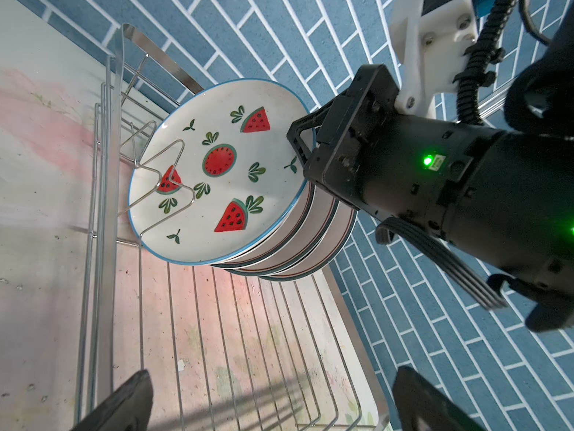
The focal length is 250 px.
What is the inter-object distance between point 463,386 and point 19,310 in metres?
0.78

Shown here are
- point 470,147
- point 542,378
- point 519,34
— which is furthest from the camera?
point 519,34

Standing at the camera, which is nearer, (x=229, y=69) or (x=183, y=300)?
(x=183, y=300)

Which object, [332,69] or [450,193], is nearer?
[450,193]

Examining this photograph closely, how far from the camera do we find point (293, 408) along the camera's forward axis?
0.32 metres

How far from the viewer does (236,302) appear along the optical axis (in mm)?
338

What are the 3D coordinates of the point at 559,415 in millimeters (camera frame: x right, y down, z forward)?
(527, 359, 482)

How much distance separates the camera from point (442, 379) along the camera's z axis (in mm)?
588

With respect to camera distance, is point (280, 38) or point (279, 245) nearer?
point (279, 245)

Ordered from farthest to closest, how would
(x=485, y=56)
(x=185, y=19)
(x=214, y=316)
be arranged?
(x=185, y=19), (x=214, y=316), (x=485, y=56)

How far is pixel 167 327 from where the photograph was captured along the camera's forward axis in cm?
23.7

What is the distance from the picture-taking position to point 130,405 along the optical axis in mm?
73

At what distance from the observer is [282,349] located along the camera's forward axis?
366mm

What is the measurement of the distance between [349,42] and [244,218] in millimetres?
434

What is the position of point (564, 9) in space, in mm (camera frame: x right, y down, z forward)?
(572, -397, 592)

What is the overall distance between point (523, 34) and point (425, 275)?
54.1 cm

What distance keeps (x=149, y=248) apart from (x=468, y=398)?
2.379 ft

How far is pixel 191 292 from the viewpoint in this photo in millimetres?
283

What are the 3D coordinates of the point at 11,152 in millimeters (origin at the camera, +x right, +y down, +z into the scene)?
(-241, -52, 207)

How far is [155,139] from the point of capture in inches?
11.72

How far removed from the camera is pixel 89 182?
9.95 inches

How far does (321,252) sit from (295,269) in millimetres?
37

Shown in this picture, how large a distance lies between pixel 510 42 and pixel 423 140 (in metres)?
0.74
